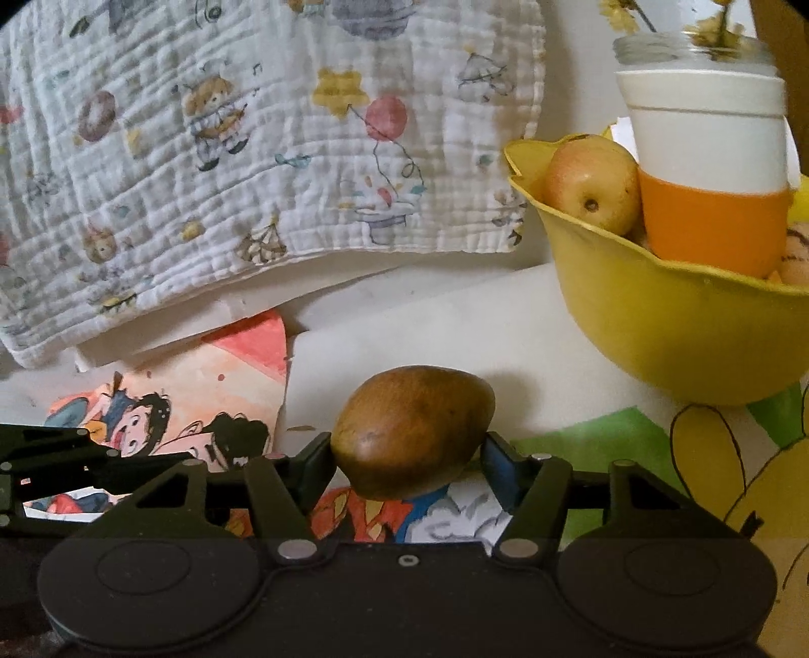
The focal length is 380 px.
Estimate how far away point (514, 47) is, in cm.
15.3
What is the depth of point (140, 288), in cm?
21.7
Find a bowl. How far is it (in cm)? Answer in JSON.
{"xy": [706, 334], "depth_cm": 10.4}
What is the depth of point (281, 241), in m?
0.219
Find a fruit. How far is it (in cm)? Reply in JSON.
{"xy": [408, 430], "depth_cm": 11.9}
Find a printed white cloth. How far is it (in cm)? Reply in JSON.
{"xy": [183, 147], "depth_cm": 17.3}
